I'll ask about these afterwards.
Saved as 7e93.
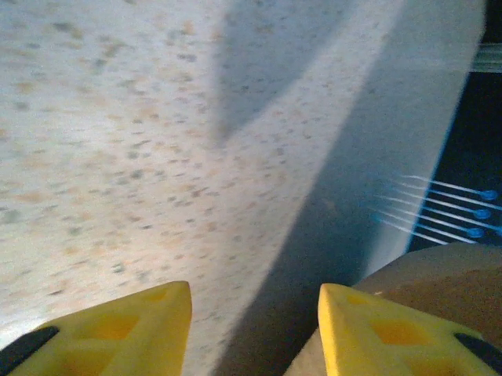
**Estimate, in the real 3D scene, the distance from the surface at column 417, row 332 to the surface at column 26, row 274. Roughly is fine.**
10 cm

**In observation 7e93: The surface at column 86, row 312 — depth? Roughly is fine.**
7 cm

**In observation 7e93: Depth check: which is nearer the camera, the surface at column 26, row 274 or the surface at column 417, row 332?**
the surface at column 417, row 332

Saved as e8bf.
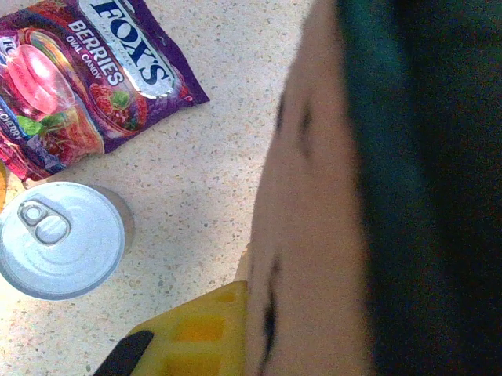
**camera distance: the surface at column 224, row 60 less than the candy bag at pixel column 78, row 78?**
nope

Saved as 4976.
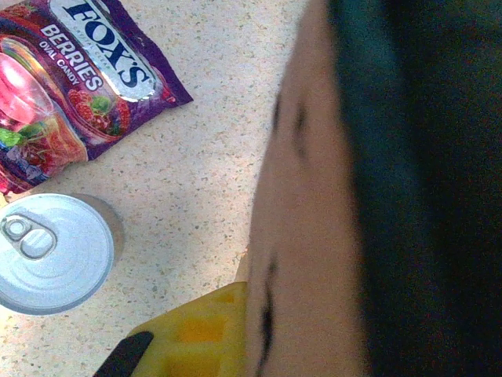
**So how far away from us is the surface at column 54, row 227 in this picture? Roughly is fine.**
19 cm

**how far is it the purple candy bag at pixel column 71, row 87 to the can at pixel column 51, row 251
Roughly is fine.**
12 cm

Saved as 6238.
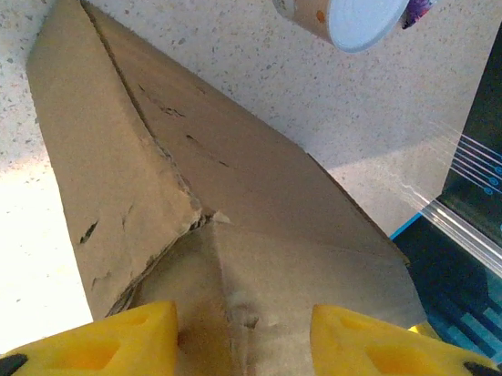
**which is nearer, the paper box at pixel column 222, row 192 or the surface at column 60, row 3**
the paper box at pixel column 222, row 192

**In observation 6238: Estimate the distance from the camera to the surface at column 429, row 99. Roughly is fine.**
51 cm

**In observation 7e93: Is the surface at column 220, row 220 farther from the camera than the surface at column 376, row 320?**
yep

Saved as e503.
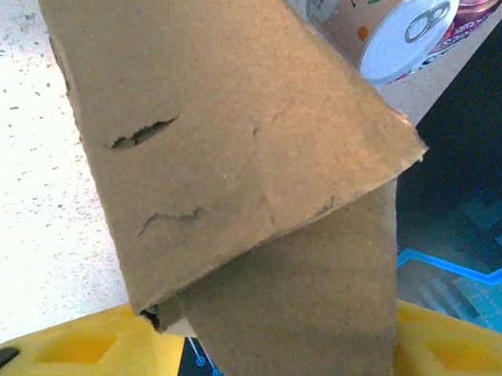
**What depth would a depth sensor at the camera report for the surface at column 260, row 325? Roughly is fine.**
6 cm

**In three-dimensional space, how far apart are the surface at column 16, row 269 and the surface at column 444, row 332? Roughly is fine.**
35 cm

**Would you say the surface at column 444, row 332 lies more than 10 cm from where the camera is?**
nope

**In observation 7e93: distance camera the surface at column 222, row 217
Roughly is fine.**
15 cm

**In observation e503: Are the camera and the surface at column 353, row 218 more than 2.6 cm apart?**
yep

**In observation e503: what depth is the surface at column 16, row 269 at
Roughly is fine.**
33 cm

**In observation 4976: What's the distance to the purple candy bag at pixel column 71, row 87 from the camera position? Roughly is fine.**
22 cm

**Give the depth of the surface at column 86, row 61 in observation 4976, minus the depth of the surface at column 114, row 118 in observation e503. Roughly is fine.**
15 cm

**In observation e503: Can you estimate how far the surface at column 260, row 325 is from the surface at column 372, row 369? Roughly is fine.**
2 cm

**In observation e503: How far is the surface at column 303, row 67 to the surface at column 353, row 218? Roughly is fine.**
3 cm

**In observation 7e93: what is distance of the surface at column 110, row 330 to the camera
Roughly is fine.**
7 cm

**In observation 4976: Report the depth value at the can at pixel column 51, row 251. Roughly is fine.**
19 cm

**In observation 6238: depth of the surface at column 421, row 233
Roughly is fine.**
90 cm

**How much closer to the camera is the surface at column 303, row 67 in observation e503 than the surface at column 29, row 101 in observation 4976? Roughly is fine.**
15 cm

